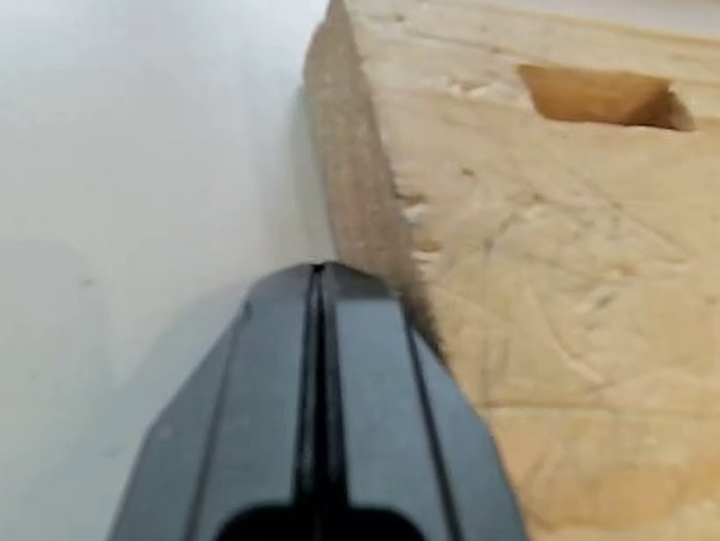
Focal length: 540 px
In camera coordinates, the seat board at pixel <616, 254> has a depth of 10.2cm.
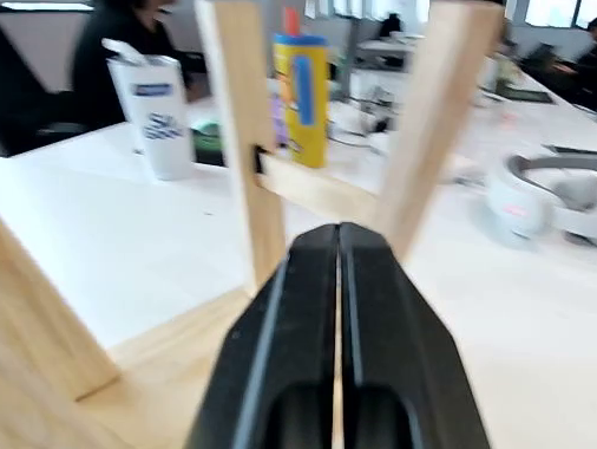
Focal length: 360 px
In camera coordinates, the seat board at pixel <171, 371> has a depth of 27.3cm.
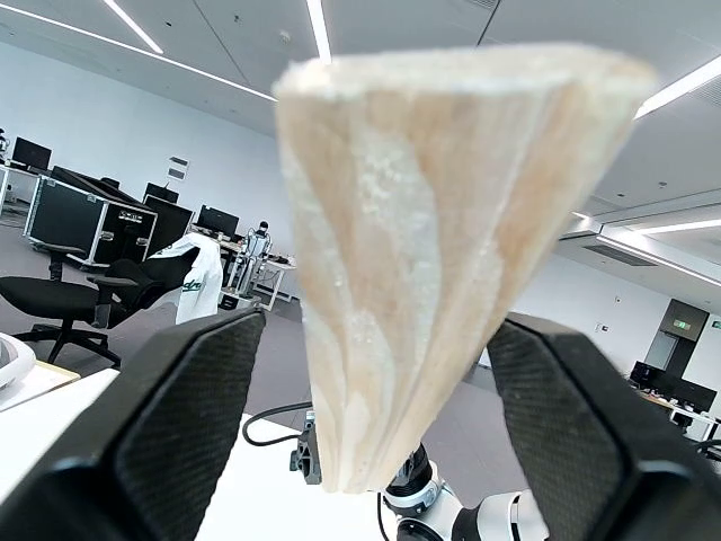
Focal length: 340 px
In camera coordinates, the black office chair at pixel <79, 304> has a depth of 164.3cm.
